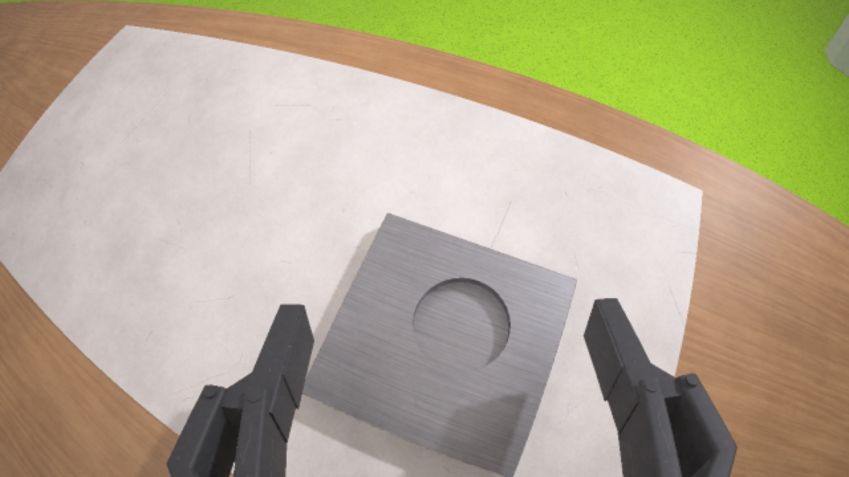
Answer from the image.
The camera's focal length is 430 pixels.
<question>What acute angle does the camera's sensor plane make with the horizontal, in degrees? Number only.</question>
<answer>26</answer>
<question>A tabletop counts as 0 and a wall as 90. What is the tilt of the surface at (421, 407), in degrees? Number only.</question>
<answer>0</answer>
